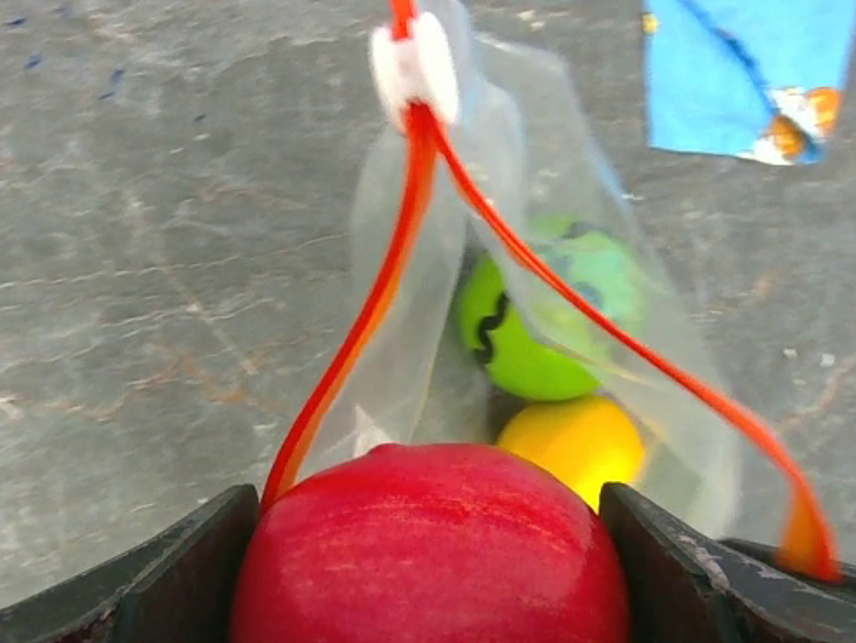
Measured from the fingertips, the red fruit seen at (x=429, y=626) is 2.0 inches away.
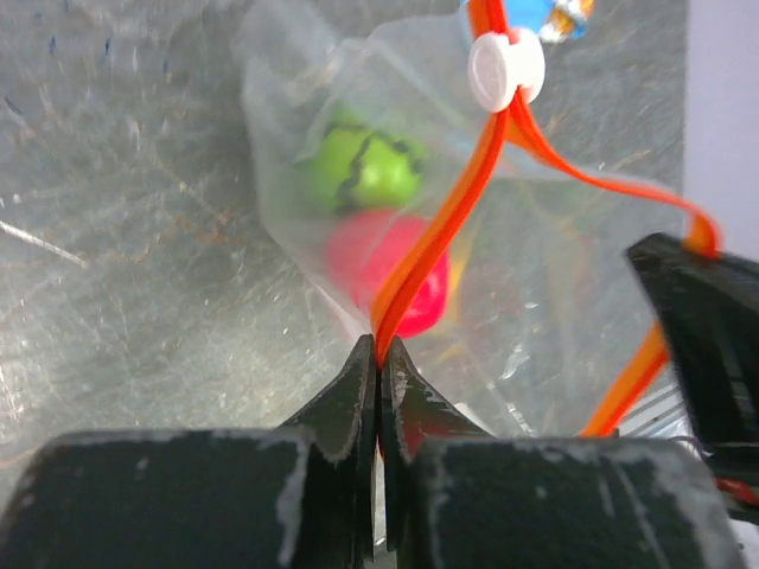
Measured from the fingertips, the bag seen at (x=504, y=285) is 13.6 inches away.
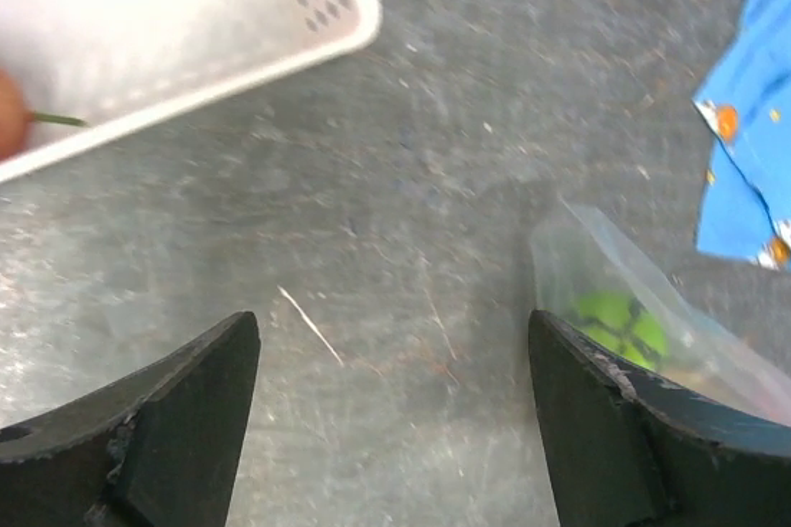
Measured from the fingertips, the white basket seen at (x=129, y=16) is 9.9 inches away.
